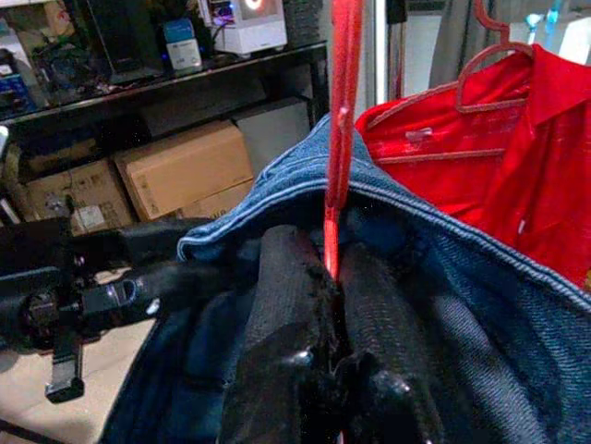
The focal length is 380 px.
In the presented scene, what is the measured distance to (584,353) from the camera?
85 millimetres

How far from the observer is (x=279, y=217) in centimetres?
10.6

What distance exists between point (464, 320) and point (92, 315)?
15.7cm

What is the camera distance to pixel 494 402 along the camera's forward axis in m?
0.097

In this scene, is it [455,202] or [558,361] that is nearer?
[558,361]

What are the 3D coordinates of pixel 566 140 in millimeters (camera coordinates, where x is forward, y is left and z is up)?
(363, -267, 78)

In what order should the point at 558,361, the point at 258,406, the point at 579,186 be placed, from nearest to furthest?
the point at 258,406 → the point at 558,361 → the point at 579,186

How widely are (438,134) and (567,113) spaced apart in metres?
0.119

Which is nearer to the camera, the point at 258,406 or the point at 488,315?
the point at 258,406

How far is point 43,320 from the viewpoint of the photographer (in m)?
0.171

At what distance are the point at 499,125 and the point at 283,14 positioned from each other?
1.207 metres

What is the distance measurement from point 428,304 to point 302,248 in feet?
0.162

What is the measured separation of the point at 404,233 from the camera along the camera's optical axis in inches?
4.10

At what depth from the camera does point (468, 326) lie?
10.4 cm

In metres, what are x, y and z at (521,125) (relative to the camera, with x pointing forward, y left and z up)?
(0.381, -0.234, 0.097)

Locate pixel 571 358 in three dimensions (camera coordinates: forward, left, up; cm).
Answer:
(8.7, -6.5, -3.2)

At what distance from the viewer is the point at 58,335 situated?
0.173m

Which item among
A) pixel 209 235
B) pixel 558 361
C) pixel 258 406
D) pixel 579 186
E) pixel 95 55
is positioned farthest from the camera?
pixel 95 55

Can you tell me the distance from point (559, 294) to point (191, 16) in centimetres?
163.8

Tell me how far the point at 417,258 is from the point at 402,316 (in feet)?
0.157

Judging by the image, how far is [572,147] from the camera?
1.185 feet

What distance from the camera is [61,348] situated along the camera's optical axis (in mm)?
171
